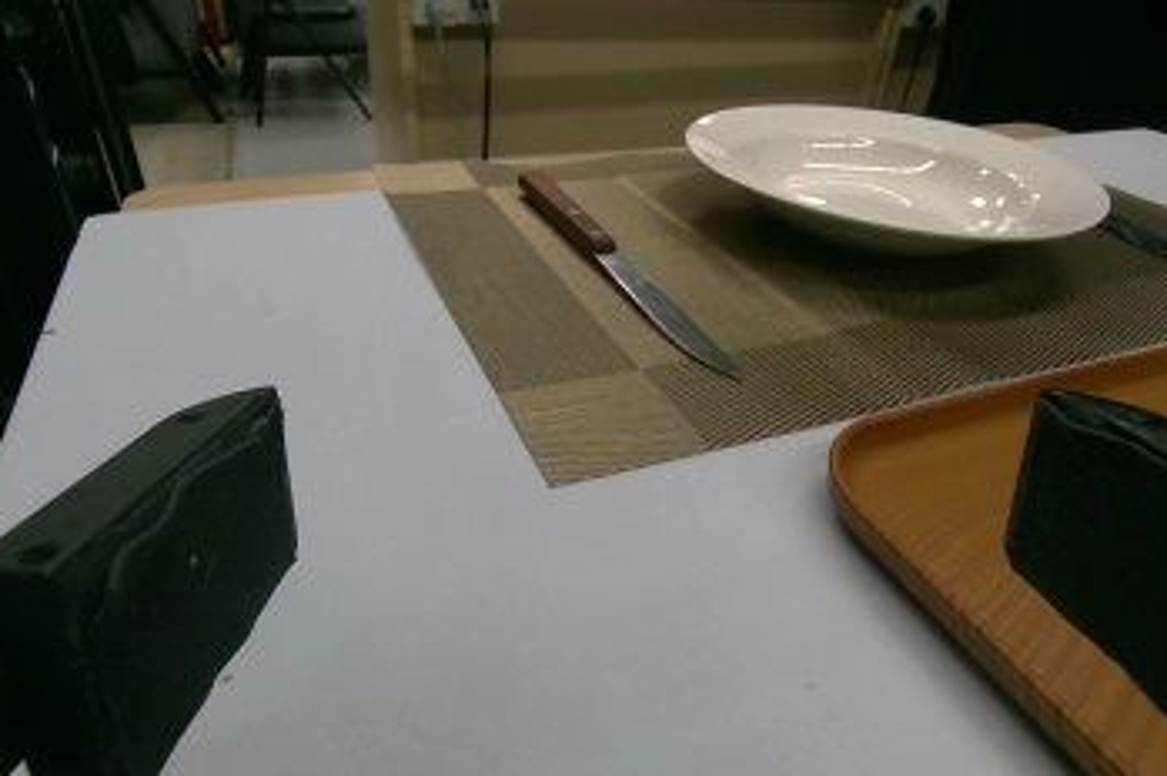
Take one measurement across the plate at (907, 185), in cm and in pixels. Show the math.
Physical span ≈ 19.2 cm
Edge pixels: (700, 159), (1105, 210)
Span in pixels = √((1105 - 700)² + (210 - 159)²) = 408 px
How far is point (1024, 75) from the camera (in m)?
1.382
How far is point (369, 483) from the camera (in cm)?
21.5
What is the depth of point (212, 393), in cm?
25.0
